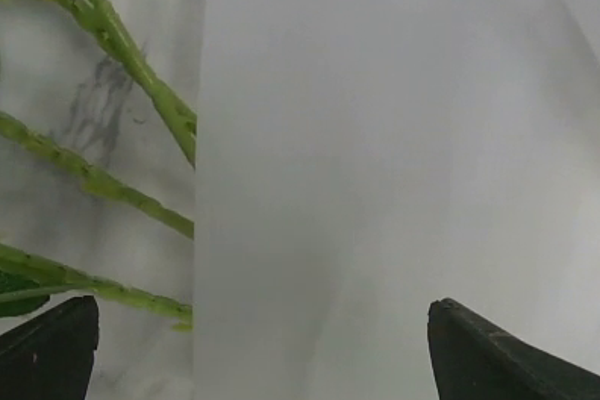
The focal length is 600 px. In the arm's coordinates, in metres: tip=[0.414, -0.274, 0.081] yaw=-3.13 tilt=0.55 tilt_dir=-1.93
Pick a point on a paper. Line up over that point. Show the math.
Paper: at (418, 138)
Where the gripper would land: (231, 232)
Error right in the picture ≈ 0.065 m
Error up in the picture ≈ 0.029 m
Picture right, in the arm's axes = (cos(yaw), sin(yaw)) = (cos(-3.13), sin(-3.13)) = (-1.000, -0.012)
Picture up, in the arm's axes = (-sin(yaw), cos(yaw)) = (0.012, -1.000)
Move = error right × picture right + error up × picture up = 0.065 × (-1.000, -0.012) + 0.029 × (0.012, -1.000) = (-0.065, -0.030) m
Goal = tip + move = (0.414, -0.274) + (-0.065, -0.030) = (0.349, -0.304) m
Length of the move = √((-0.065)² + (-0.030)²) = 0.072 m
Lined up before moving (within 0.02 m)? 0.072 ≥ 0.02, so no
